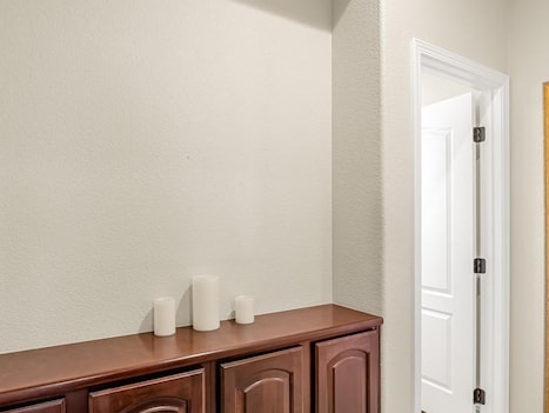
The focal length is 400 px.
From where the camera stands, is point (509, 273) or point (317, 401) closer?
point (317, 401)

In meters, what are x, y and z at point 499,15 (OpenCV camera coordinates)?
(1.31, -1.11, 2.38)

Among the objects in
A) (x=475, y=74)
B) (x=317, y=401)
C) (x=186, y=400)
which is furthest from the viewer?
(x=475, y=74)

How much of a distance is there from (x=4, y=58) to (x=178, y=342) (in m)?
1.15

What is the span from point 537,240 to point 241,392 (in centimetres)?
189

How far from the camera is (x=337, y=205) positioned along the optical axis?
203 centimetres

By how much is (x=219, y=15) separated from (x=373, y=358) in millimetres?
1656

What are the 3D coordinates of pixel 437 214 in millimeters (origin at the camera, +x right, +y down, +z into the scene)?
(1092, 59, 2656)

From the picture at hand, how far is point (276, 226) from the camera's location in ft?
6.23

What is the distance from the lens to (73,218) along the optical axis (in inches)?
56.7

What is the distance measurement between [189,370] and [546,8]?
2.61 m

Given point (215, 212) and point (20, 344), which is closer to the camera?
point (20, 344)

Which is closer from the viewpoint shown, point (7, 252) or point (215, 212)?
point (7, 252)

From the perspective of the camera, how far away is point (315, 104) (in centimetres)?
205

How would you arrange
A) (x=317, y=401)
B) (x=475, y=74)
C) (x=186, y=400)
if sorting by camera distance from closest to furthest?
(x=186, y=400)
(x=317, y=401)
(x=475, y=74)

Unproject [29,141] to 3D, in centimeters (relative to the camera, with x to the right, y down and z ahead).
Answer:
(-85, -22, 138)

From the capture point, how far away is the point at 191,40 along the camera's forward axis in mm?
1713

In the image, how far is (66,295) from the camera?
1.42 meters

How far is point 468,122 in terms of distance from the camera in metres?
2.44

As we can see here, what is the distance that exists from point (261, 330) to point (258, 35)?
1329 millimetres

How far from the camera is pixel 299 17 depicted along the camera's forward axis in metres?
2.02

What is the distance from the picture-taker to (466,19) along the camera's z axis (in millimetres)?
2187

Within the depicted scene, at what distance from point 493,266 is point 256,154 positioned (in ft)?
5.11
